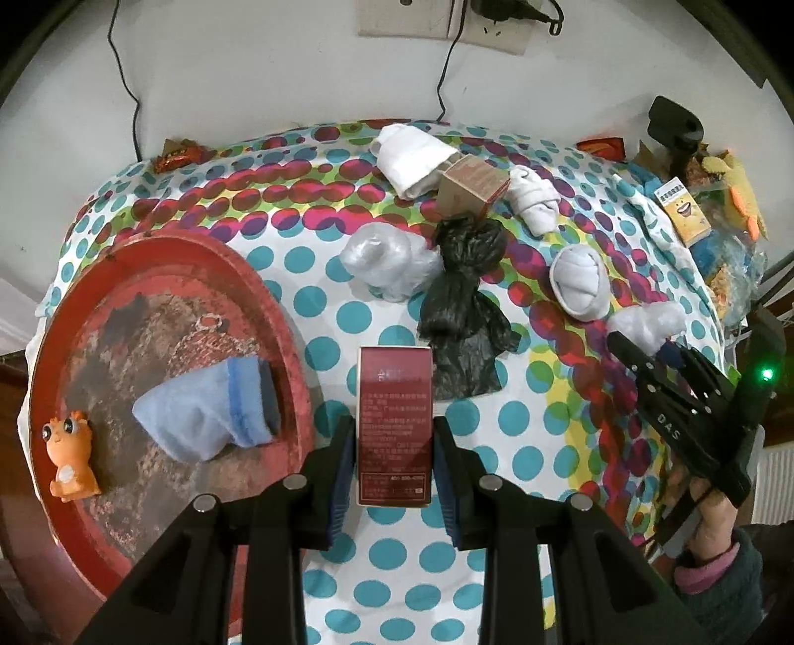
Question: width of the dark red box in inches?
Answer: roughly 1.1 in

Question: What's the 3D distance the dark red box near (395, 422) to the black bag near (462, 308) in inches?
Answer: roughly 3.8 in

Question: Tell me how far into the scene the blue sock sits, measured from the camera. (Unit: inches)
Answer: roughly 5.5 in

